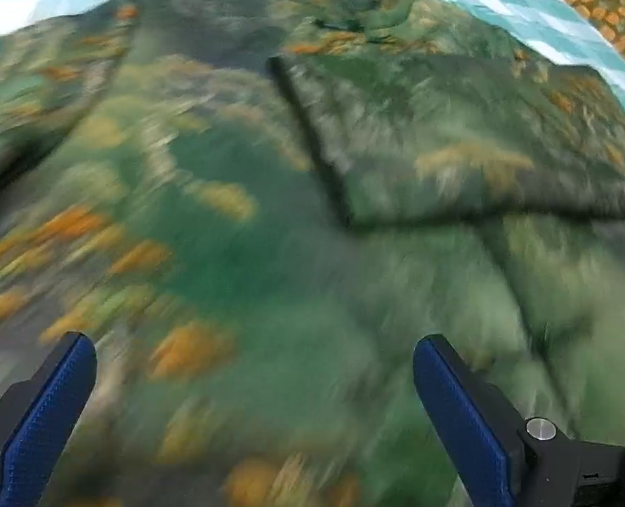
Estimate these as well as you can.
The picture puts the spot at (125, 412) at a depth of 0.130 m.
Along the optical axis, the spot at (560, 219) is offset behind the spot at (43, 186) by 0.067 m.
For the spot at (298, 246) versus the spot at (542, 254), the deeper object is the spot at (542, 254).
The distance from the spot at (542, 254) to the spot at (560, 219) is 0.043 m.
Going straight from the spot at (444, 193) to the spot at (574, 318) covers 0.095 m.
